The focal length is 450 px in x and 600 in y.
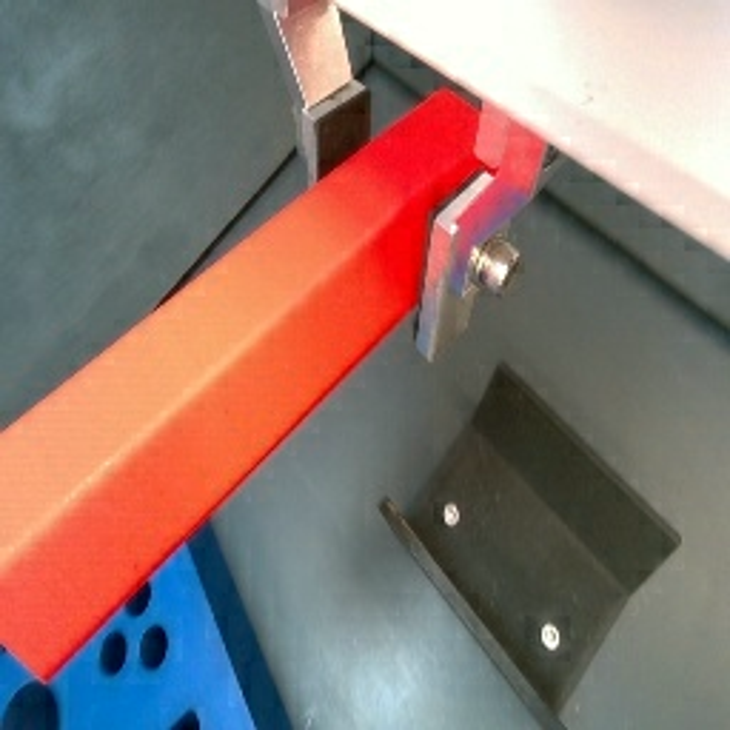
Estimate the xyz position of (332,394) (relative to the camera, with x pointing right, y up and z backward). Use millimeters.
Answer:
(-18, -15, -341)

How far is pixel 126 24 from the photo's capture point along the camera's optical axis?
348 millimetres

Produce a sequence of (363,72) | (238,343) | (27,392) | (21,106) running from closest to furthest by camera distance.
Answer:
(238,343), (21,106), (27,392), (363,72)

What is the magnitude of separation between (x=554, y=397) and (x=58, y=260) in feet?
1.27

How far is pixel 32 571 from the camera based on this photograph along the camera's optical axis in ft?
0.28

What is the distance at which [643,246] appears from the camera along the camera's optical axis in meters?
0.31

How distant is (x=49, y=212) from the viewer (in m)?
0.35

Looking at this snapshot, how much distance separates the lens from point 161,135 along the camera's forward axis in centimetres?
37.0

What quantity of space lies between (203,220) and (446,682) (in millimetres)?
332

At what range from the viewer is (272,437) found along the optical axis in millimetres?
117

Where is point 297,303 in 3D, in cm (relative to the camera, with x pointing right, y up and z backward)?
(-1.4, 1.2, -11.0)

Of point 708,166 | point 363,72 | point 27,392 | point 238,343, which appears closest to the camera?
point 708,166

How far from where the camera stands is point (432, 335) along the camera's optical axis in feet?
0.44

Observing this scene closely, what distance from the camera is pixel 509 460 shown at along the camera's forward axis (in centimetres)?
29.3

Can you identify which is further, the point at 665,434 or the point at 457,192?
the point at 665,434

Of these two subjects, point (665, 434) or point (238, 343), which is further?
point (665, 434)

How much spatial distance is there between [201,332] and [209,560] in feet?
0.74

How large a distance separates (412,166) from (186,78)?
31.5 cm

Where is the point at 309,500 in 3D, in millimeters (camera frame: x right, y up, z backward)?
(-34, -71, -320)

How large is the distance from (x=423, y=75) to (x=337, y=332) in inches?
13.53

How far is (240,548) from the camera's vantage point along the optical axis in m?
0.32

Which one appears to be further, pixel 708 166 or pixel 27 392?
pixel 27 392

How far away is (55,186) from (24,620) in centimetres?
34.3
